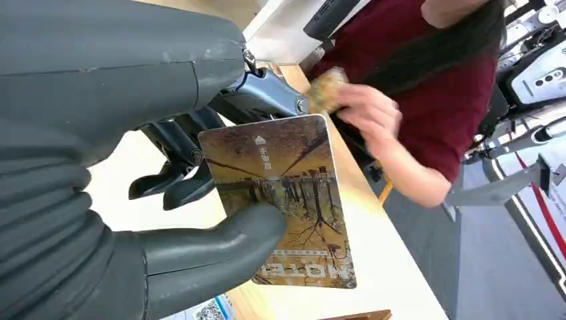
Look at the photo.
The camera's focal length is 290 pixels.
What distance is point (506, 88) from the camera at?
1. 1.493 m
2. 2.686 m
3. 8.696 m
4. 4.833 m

1.

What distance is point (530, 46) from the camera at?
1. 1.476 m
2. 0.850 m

1.

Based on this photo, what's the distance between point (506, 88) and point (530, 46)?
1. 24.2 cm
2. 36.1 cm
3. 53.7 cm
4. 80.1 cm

1.

